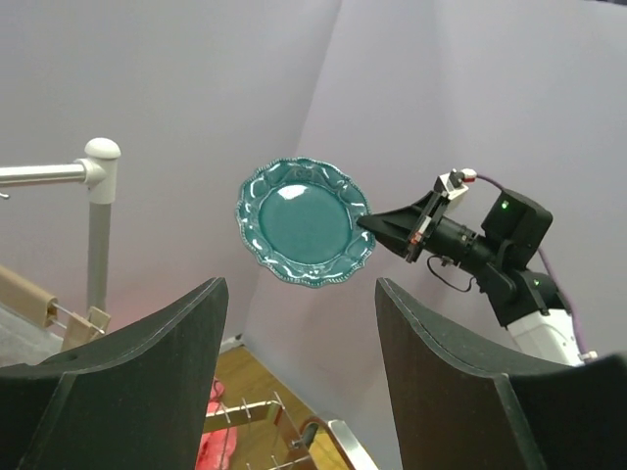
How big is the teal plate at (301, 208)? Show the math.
True size ~ 19.5 cm
Opposite edges: (241, 235), (369, 208)
Size in pixels = sqrt((369 - 241)**2 + (235 - 208)**2) = 131 px
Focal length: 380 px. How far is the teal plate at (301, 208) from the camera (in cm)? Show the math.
Depth = focal length * true size / size in pixels = 380 * 19.5 / 131 = 56.6 cm
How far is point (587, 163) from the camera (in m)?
0.579
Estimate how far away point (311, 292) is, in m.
0.943
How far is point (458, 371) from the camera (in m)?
0.064
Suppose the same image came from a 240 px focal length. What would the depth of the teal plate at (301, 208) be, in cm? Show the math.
Depth = focal length * true size / size in pixels = 240 * 19.5 / 131 = 35.7 cm
